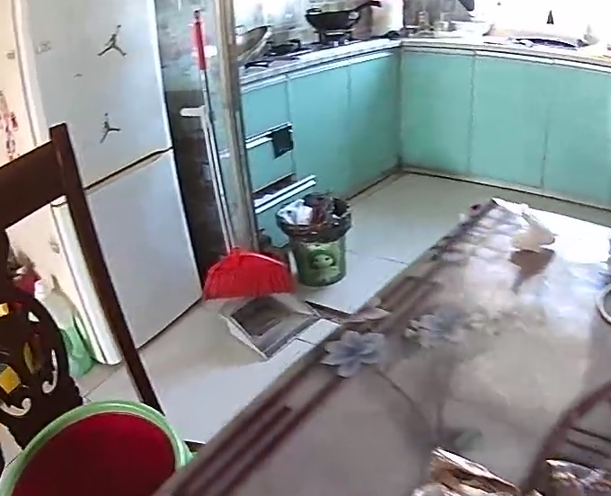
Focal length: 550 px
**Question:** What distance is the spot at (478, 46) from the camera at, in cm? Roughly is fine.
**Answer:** From the lens, the spot at (478, 46) is about 256 cm away.

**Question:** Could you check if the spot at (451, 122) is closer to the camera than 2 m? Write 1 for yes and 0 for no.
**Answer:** 0

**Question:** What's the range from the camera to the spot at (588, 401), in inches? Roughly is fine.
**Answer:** Looking through the camera, the spot at (588, 401) is about 16 in away.

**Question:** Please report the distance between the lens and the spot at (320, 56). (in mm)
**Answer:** The spot at (320, 56) has a depth from the camera of 2393 mm.

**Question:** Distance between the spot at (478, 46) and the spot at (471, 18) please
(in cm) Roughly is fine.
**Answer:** The spot at (478, 46) and the spot at (471, 18) are 57 cm apart.

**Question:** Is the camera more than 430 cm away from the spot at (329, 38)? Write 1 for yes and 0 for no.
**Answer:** 0

